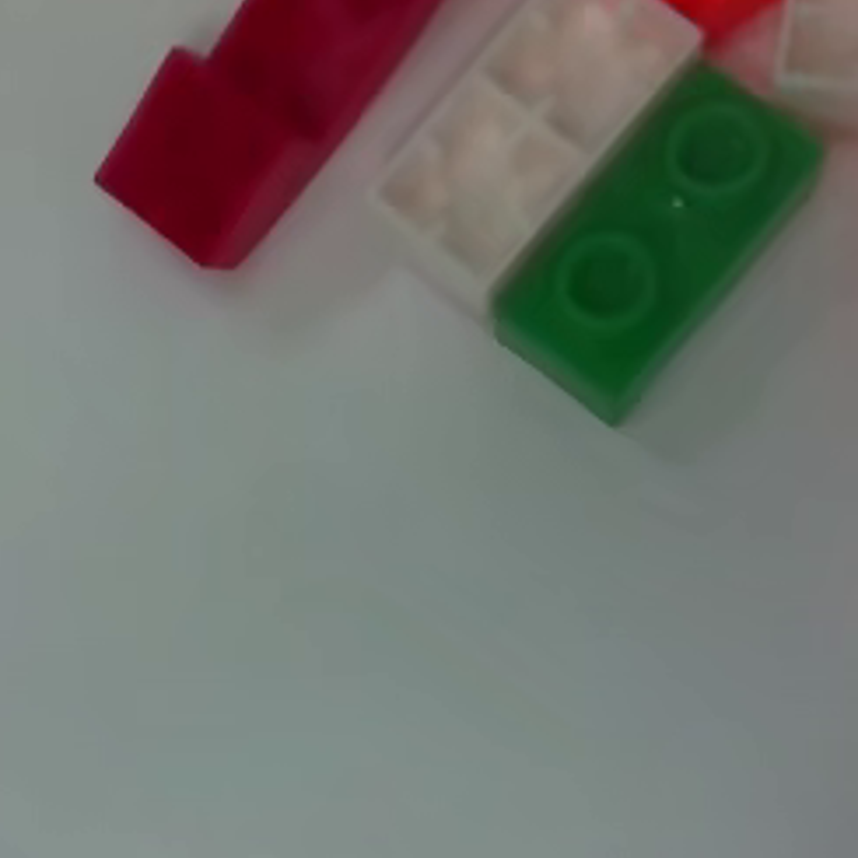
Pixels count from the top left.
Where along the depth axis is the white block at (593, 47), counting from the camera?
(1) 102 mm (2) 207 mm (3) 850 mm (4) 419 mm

2

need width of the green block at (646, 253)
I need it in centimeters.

1.7 cm

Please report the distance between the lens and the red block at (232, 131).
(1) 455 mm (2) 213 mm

2

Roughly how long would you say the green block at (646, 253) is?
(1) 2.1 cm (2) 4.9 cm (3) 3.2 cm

3

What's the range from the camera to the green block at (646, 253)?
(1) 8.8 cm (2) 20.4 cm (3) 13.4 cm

2

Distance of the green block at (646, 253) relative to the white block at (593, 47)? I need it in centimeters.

2.1 cm

